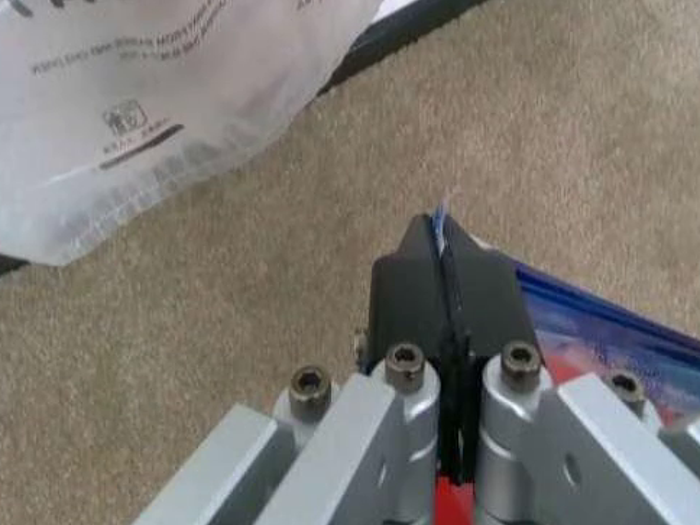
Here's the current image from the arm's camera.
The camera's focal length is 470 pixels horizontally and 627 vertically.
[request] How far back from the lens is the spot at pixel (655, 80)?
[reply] 0.517m
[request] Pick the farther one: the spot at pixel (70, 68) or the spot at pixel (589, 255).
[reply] the spot at pixel (589, 255)
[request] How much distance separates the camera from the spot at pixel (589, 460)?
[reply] 0.071m
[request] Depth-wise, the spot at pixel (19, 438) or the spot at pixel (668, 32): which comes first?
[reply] the spot at pixel (19, 438)
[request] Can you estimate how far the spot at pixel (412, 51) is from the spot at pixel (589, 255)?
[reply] 0.251m
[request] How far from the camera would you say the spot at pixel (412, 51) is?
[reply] 0.498m
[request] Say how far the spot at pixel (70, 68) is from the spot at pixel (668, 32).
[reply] 0.618m
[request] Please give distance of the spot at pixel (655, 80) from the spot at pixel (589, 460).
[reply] 0.581m
